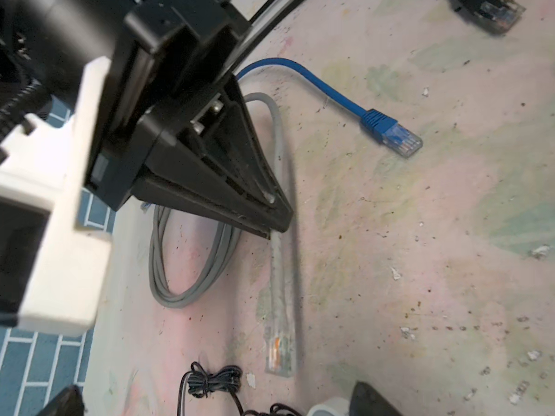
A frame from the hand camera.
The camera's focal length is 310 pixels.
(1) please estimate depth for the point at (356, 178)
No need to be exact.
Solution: 25 cm
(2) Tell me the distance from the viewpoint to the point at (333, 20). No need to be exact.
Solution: 32 cm
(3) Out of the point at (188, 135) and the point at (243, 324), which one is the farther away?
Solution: the point at (243, 324)
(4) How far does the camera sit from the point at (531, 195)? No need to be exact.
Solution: 18 cm
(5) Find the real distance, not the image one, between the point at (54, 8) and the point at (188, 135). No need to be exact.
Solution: 7 cm
